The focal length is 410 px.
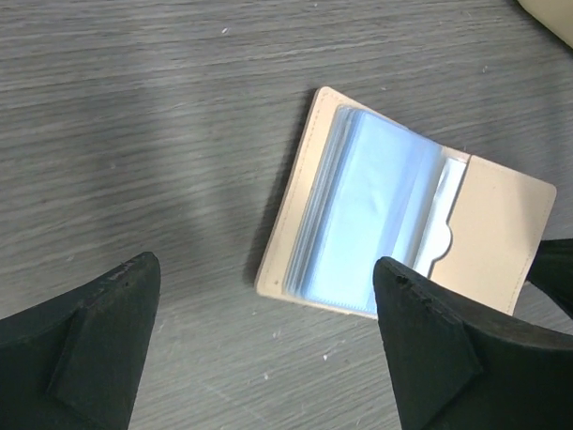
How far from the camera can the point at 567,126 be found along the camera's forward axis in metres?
0.273

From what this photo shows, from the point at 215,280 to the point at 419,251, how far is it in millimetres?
111

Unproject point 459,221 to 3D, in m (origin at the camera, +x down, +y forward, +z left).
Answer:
(0.003, 0.227, -0.095)

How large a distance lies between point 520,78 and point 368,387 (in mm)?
207

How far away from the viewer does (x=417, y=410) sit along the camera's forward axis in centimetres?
10.6

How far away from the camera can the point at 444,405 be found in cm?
8.9

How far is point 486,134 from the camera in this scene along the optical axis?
0.246m

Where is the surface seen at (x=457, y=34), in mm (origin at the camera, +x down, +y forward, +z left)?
(-101, 229, -95)

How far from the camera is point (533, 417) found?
6.2cm

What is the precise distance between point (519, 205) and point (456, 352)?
0.182 m

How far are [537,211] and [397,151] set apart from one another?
10.1 cm

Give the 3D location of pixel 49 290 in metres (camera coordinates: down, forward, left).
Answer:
(0.031, 0.164, 0.099)

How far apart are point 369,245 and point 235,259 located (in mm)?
67

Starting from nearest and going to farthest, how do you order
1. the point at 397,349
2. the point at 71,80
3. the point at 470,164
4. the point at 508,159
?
the point at 397,349 < the point at 71,80 < the point at 470,164 < the point at 508,159

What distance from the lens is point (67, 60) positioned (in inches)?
6.19

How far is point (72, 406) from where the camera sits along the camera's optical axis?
0.270 feet

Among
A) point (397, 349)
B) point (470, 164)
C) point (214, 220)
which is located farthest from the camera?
point (470, 164)

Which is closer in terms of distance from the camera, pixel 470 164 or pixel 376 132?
pixel 376 132

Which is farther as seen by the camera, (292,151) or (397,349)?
(292,151)

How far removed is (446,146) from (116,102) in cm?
17.1

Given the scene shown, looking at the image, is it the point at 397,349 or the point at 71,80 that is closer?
the point at 397,349

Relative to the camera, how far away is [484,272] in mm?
235

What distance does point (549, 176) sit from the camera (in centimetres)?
27.2
